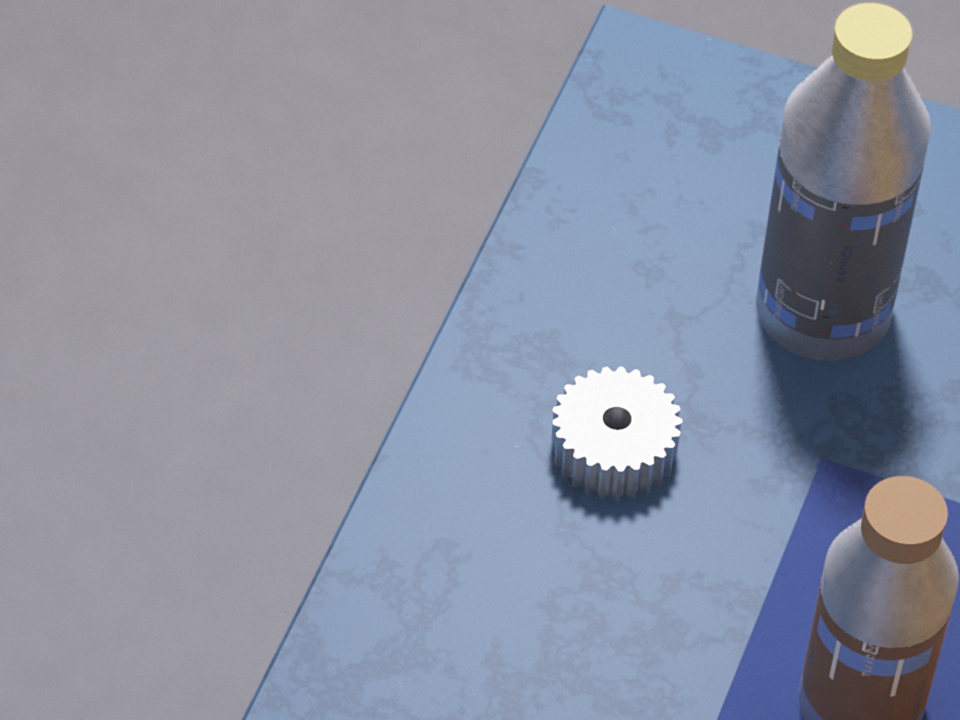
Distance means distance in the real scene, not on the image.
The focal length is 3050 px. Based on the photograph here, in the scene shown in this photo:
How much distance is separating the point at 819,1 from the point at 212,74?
0.54m

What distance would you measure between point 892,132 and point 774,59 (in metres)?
0.22

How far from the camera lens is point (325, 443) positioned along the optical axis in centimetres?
238.4

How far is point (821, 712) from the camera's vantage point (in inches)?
46.87

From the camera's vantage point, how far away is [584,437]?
1.27 metres

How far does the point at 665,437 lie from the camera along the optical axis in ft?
4.16

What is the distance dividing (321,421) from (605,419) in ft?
3.71

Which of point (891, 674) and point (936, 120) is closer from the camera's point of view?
point (891, 674)

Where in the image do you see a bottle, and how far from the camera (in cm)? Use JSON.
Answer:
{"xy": [844, 192], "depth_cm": 123.3}

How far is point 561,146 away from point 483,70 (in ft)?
4.09

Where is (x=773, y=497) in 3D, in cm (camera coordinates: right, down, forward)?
(12.3, 5.8, 127.6)

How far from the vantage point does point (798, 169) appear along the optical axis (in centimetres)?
123.9

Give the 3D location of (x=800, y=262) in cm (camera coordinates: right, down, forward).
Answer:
(13.4, -4.1, 127.7)

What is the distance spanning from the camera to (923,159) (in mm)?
1243

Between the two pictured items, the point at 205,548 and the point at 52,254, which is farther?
the point at 52,254

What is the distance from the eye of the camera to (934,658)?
1.16 metres

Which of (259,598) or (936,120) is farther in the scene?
(259,598)

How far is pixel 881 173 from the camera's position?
4.018ft
